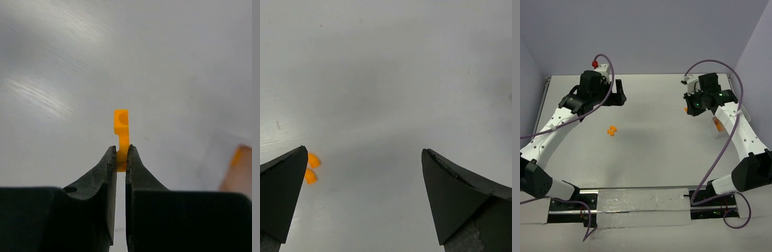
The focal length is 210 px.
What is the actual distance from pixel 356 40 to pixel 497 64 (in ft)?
1.20

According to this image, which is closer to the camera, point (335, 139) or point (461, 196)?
point (461, 196)

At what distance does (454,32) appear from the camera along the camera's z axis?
1.636 feet

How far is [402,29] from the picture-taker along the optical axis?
1.486 feet

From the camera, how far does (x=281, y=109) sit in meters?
0.35

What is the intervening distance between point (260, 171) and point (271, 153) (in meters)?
0.29

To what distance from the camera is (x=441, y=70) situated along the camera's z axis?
1.564 ft

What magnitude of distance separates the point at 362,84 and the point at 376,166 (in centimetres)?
16.5

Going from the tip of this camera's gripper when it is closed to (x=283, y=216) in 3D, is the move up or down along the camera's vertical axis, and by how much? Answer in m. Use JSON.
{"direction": "down", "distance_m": 0.030}

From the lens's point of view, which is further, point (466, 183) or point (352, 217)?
point (352, 217)

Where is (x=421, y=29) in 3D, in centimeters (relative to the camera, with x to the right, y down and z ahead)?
(8.0, -21.7, 46.9)

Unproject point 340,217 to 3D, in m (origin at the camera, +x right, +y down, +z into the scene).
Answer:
(-0.084, 0.168, 0.372)

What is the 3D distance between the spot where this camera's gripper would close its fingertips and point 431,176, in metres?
0.05

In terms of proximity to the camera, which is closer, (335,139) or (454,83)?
(335,139)

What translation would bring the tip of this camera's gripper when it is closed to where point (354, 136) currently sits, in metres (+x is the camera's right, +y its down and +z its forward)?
(-0.045, 0.002, 0.247)

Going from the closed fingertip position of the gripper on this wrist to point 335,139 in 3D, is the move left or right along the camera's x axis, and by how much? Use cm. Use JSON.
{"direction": "left", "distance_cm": 8.0}

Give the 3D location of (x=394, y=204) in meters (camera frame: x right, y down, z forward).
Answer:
(0.016, 0.157, 0.410)

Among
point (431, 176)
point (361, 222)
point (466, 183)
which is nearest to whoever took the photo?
point (466, 183)

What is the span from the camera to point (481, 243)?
7.6 cm

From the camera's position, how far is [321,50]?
1.273ft

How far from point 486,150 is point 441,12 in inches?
13.41

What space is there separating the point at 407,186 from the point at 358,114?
6.93 inches

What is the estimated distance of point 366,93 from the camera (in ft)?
1.35

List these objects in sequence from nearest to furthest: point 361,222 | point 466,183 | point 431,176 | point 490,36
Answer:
point 466,183 → point 431,176 → point 361,222 → point 490,36

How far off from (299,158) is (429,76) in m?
0.39

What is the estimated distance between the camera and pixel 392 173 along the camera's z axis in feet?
1.36

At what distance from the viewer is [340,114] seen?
1.277 feet
